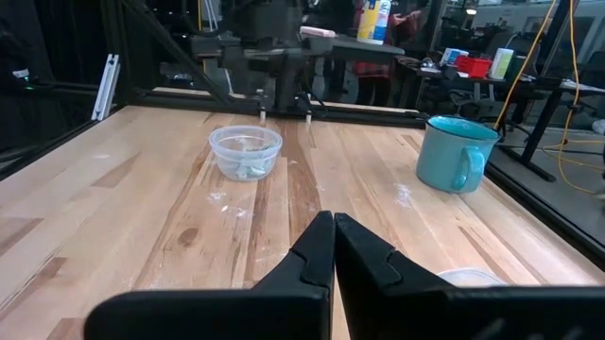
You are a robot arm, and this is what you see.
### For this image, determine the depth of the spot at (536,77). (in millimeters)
The depth is 2570 millimeters.

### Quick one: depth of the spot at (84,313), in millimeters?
I'd estimate 240 millimeters.

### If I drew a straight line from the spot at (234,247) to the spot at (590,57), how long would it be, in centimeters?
roughly 469 centimeters

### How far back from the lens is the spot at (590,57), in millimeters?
Looks like 3408 millimeters.

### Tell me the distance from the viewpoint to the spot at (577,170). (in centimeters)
289 centimeters, roughly.

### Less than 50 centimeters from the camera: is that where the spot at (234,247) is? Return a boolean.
True

